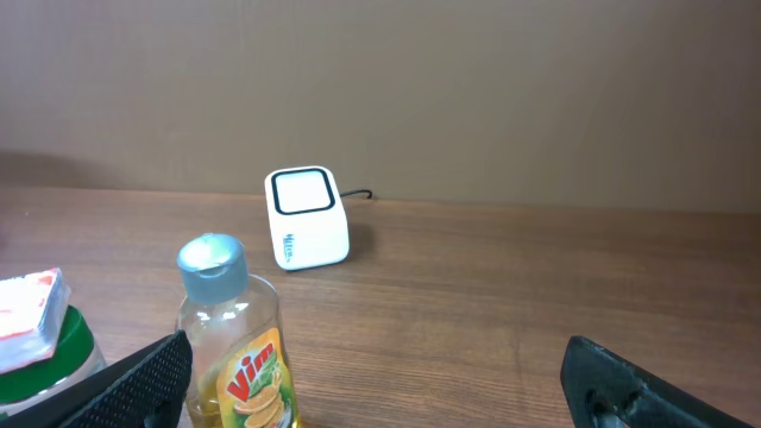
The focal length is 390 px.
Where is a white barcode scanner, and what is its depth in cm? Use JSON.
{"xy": [304, 207], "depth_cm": 46.4}
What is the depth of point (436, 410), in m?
0.288
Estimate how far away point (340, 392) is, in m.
0.305
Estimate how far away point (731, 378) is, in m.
0.310
